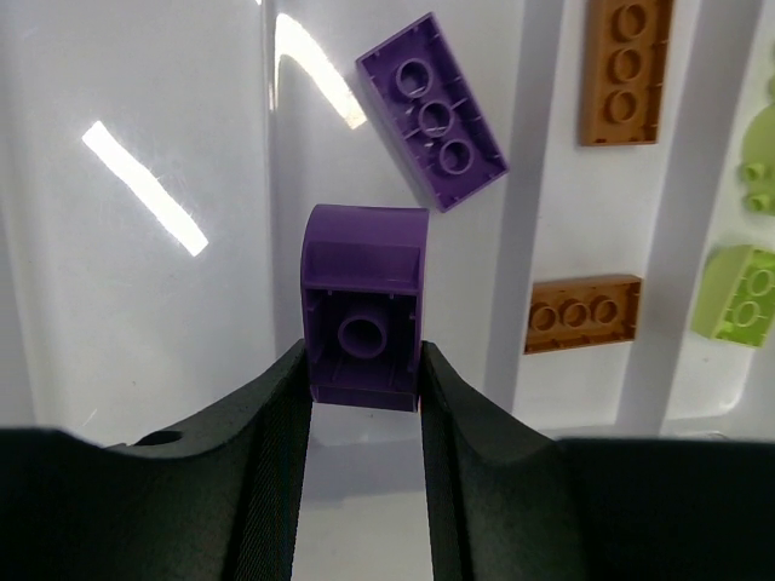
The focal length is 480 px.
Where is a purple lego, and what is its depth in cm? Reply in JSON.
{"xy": [361, 253], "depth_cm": 11.3}
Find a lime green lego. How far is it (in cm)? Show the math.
Position in the image: (735, 301)
Endpoints: (729, 340), (748, 245)
Size in pixels = sqrt((748 - 729)^2 + (340 - 245)^2) = 97 px
Physical size: about 4.7 cm
Depth = focal length * physical size / size in pixels = 480 * 4.7 / 97 = 23.3 cm
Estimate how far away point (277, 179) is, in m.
0.191
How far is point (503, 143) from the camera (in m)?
0.202
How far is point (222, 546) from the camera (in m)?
0.067
